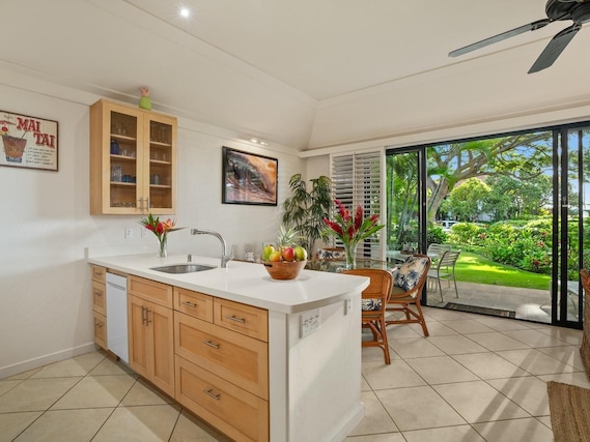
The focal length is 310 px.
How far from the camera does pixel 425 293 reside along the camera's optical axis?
4549 mm

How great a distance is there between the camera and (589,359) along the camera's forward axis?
247cm

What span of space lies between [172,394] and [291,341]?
3.77 ft

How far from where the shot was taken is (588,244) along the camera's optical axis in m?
3.41

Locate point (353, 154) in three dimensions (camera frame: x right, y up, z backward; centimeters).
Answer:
(91, 103, -487)

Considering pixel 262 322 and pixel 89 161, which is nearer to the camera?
pixel 262 322

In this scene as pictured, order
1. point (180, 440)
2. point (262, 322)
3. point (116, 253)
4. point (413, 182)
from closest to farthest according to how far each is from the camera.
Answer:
point (262, 322)
point (180, 440)
point (116, 253)
point (413, 182)

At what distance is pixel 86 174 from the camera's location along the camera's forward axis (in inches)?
118

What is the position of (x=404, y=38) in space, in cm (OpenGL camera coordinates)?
(103, 170, -292)

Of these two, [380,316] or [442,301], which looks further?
[442,301]

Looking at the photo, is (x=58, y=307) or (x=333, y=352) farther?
(x=58, y=307)

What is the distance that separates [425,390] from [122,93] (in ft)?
12.4

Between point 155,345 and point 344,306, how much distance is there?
54.0 inches

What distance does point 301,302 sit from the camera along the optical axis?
1428mm

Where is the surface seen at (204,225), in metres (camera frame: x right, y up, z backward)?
(-1.12, -0.05, -3.96)

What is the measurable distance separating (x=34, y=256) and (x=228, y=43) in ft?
8.42

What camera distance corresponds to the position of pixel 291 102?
4306mm

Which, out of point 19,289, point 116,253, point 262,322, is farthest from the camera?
point 116,253

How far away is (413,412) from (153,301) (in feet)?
6.27

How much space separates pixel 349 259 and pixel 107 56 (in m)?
2.81

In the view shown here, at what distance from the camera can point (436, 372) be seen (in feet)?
8.59

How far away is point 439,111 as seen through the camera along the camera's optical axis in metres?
3.93

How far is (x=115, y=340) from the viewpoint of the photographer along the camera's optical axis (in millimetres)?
2649
